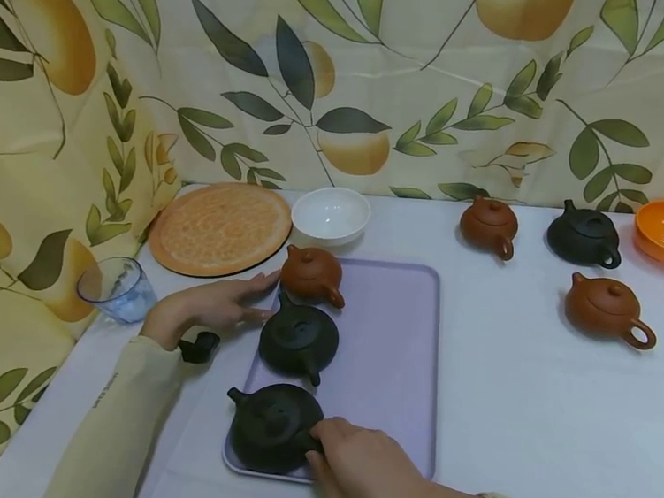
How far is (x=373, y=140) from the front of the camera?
0.600 metres

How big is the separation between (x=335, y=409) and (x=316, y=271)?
17.8 cm

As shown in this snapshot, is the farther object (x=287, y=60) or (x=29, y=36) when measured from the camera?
(x=287, y=60)

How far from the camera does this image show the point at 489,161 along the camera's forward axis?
23.37 inches

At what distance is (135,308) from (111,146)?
0.728ft

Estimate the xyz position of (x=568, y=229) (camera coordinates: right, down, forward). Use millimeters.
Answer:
(326, -30, 561)

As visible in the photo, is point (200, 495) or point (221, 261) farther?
point (221, 261)

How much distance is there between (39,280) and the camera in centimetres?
47.8

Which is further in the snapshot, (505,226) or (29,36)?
(505,226)

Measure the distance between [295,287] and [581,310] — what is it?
0.348 meters

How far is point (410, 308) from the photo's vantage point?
21.07 inches

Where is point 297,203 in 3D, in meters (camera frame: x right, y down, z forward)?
(-0.050, -0.076, 0.636)

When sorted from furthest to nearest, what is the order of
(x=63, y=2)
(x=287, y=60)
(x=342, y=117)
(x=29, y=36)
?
(x=342, y=117), (x=287, y=60), (x=63, y=2), (x=29, y=36)

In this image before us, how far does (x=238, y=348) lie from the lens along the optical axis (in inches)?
20.34

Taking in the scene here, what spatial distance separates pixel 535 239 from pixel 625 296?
16.3 cm

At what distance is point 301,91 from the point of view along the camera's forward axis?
558 mm

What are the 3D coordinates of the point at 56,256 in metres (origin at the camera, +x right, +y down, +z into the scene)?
(-0.304, 0.009, 0.493)

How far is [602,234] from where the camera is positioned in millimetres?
539

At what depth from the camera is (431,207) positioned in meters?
0.673

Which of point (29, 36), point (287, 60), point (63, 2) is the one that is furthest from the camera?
point (287, 60)

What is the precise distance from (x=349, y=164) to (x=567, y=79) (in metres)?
0.313

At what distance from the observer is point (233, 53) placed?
52.9cm

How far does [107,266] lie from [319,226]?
28.5cm
